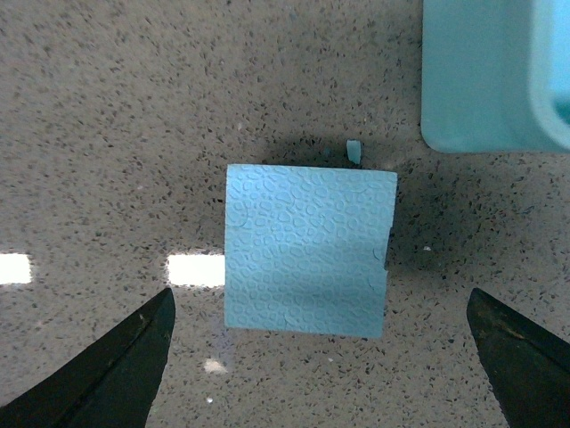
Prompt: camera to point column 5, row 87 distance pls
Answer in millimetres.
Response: Its depth is about 181 mm.

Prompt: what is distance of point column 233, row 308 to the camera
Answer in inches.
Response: I'd estimate 4.9 in.

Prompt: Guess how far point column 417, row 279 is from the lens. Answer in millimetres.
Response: It's 179 mm away.

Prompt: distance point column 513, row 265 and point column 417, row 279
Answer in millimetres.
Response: Around 48 mm, point to point.

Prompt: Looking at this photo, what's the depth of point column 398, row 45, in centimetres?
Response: I'd estimate 16.8 cm.

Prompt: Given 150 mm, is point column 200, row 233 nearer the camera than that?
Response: nope

